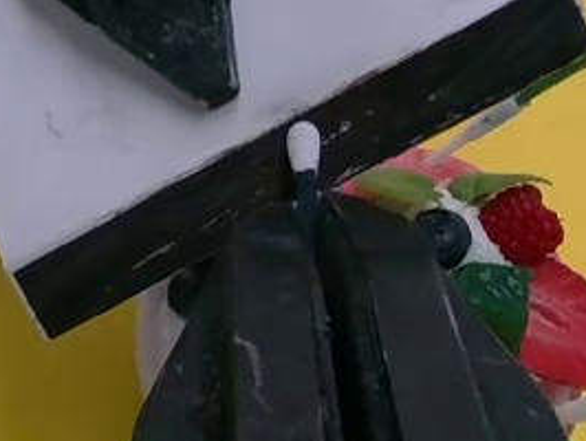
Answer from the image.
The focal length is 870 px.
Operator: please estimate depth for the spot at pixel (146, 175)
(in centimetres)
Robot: 10.9
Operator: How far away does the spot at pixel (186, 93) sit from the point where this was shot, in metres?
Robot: 0.107
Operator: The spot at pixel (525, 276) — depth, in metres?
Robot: 0.182
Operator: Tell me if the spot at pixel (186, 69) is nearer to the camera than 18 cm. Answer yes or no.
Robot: yes
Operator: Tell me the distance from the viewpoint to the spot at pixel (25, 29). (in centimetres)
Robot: 11.3
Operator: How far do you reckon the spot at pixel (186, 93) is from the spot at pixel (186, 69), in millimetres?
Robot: 3
